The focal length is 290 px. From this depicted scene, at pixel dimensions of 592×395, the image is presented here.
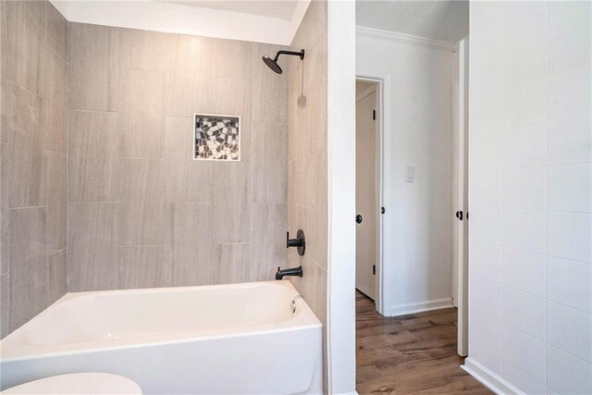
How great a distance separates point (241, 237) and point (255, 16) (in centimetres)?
159

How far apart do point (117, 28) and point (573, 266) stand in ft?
9.15

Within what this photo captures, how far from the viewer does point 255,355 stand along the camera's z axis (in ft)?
4.44

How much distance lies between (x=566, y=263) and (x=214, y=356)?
5.24 ft

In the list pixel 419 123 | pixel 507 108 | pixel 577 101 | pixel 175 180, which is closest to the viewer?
pixel 577 101

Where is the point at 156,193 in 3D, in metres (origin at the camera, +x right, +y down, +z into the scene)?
(-0.93, -0.02, 1.95)

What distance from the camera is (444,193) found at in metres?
2.72

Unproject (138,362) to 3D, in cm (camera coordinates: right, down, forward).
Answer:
(-67, 70, 124)

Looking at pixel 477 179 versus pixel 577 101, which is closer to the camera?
pixel 577 101

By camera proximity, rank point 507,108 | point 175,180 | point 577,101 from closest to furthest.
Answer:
point 577,101
point 507,108
point 175,180

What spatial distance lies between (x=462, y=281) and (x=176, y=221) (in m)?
1.96

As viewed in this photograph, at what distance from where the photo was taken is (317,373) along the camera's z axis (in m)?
1.47

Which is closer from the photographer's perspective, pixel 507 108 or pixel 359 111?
pixel 507 108

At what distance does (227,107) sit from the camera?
2.05m

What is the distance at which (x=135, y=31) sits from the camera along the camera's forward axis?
191 cm

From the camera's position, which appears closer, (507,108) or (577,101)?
(577,101)

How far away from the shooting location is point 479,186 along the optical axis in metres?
1.68

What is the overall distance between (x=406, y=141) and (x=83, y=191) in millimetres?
2503

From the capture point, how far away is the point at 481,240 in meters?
1.68

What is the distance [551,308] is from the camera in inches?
51.9

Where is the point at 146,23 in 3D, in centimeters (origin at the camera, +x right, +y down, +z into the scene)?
(-99, -115, 193)

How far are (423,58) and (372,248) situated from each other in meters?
1.84

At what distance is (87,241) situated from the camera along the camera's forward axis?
1861 millimetres
